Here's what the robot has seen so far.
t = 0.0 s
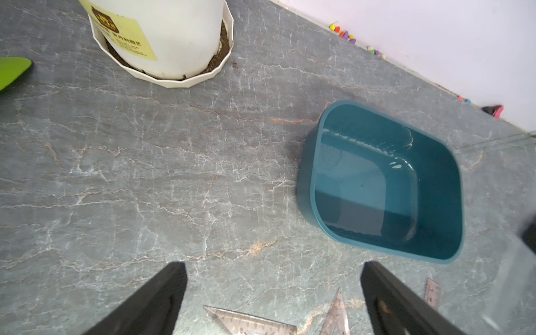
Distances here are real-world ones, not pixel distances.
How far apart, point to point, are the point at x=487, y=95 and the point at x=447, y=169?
Roughly 328 millimetres.

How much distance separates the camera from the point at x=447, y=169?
Roughly 290 millimetres.

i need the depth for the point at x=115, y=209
Roughly 206 millimetres.

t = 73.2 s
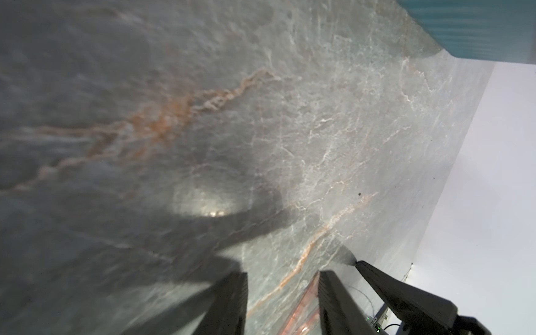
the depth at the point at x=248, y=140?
Roughly 77 millimetres.

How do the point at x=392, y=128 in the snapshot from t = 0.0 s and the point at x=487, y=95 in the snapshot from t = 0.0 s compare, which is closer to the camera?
The point at x=392, y=128 in the snapshot from t = 0.0 s.

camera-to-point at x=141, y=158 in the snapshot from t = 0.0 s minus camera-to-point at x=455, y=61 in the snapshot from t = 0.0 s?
Roughly -163 millimetres.

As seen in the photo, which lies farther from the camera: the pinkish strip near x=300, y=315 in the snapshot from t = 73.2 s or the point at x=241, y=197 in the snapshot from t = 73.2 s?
The pinkish strip near x=300, y=315 in the snapshot from t = 73.2 s.

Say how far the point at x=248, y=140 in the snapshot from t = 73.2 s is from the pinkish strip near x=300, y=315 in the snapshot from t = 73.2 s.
Roughly 147 millimetres.

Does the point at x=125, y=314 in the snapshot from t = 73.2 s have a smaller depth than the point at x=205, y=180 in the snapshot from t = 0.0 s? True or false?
True.

